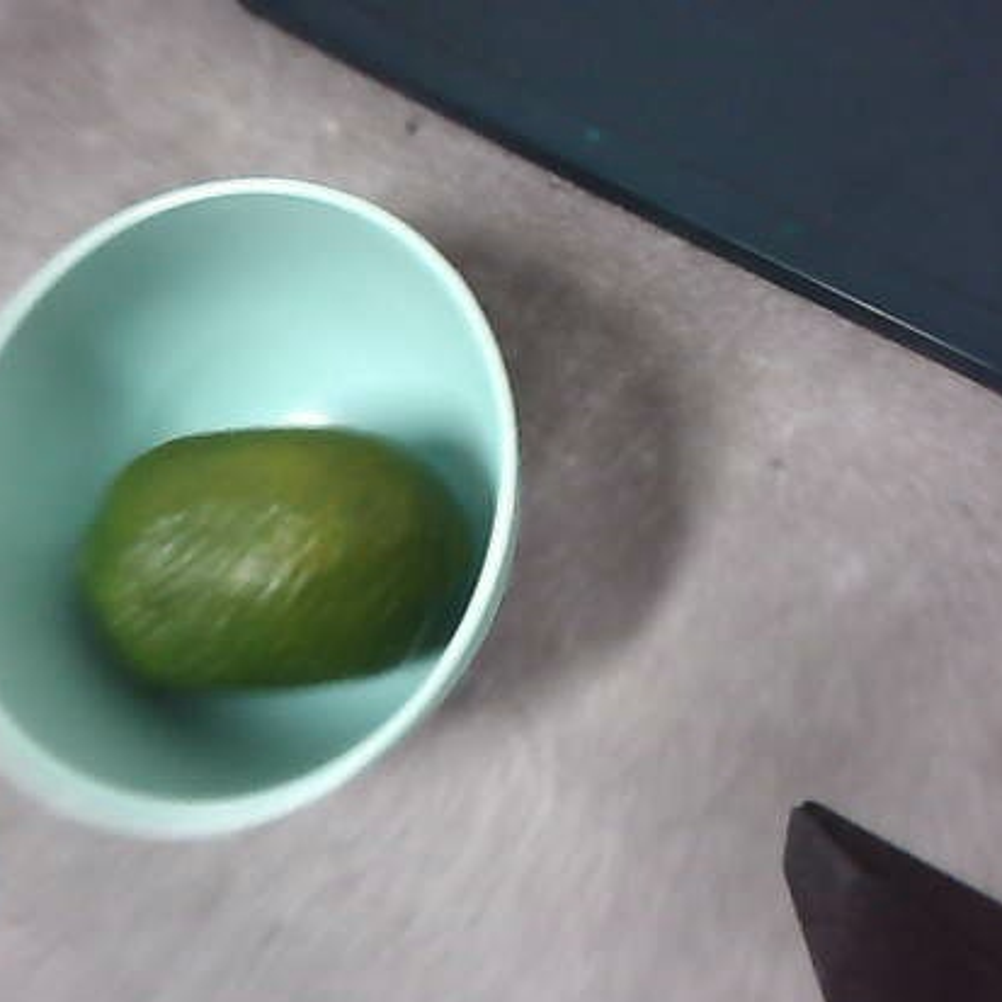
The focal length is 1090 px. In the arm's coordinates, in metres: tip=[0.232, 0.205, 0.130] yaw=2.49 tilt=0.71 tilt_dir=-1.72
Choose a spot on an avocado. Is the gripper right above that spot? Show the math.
Avocado: at (275, 559)
Spot straight below the gripper: (588, 843)
Error right in the image ≈ -0.043 m
Error up in the image ≈ 0.049 m
Image right, in the arm's axes = (cos(yaw), sin(yaw)) = (cos(2.49), sin(2.49)) = (-0.795, 0.606)
Image up, in the arm's axes = (-sin(yaw), cos(yaw)) = (-0.606, -0.795)
Move = error right · image right + error up · image up = -0.043 · (-0.795, 0.606) + 0.049 · (-0.606, -0.795) = (0.004, -0.065) m
New position = tip + move = (0.232, 0.205) + (0.004, -0.065) = (0.236, 0.140) m
Length of the move = √(0.004² + (-0.065)²) = 0.065 m
Lined up (within 0.02 m)? 0.065 ≥ 0.02, so no
